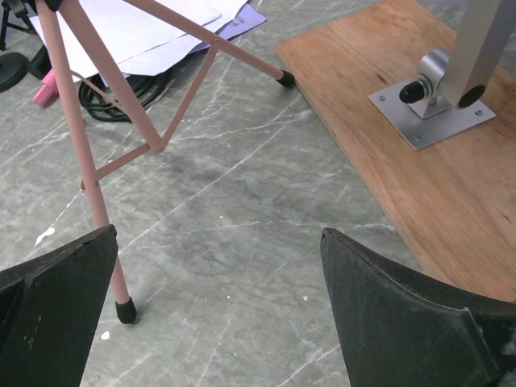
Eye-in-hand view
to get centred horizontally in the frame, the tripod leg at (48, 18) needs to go right.
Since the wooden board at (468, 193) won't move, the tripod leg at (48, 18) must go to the right in the image to meet it.
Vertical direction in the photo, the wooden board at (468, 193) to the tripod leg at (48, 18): up.
